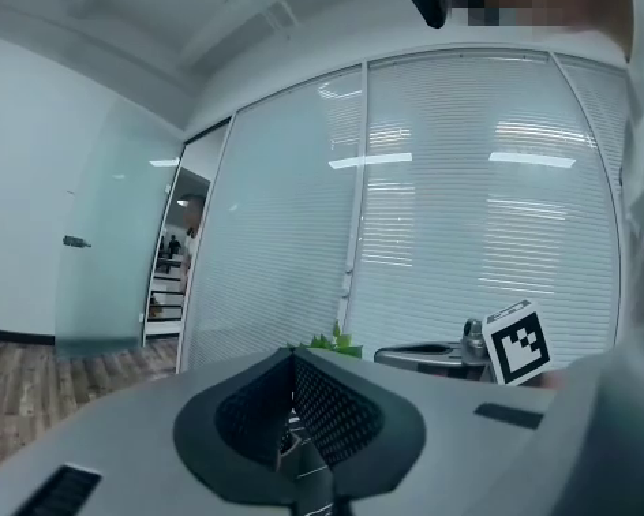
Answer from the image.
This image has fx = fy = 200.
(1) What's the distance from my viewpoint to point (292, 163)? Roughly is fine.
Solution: In camera coordinates, point (292, 163) has a depth of 1.05 meters.
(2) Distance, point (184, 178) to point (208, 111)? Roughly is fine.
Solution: Point (184, 178) and point (208, 111) sit about 0.94 meters from each other.
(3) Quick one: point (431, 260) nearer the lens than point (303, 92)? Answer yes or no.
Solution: Yes.
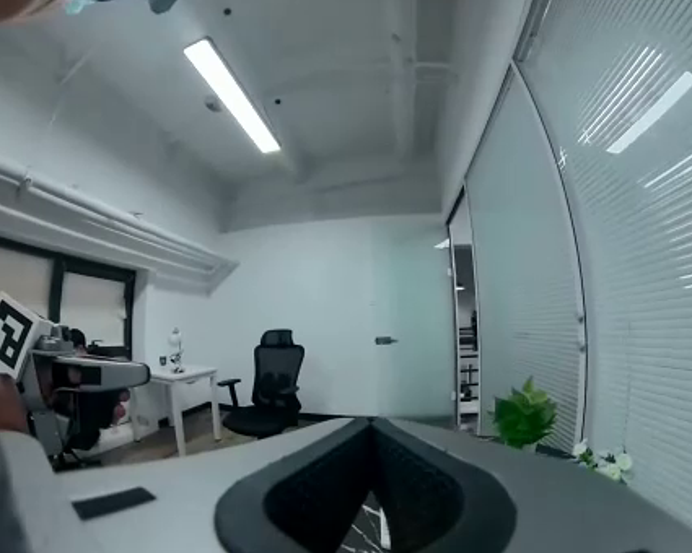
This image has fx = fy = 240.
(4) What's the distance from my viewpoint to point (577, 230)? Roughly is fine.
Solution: In camera coordinates, point (577, 230) has a depth of 0.62 meters.
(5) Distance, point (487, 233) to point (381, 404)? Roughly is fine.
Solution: Point (487, 233) and point (381, 404) sit about 2.10 meters from each other.
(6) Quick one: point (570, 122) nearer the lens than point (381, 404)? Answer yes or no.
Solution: Yes.
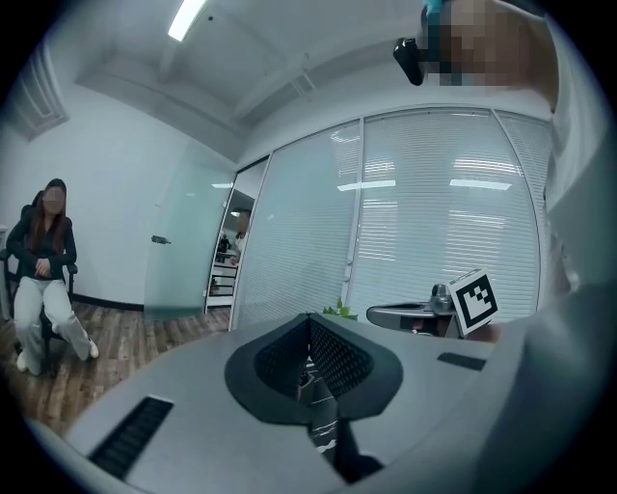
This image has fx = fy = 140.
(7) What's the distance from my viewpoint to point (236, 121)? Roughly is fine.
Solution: In camera coordinates, point (236, 121) has a depth of 2.09 meters.
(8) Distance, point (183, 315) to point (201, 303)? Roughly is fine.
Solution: Point (183, 315) and point (201, 303) sit about 0.33 meters from each other.
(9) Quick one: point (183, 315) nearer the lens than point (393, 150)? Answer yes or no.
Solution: No.
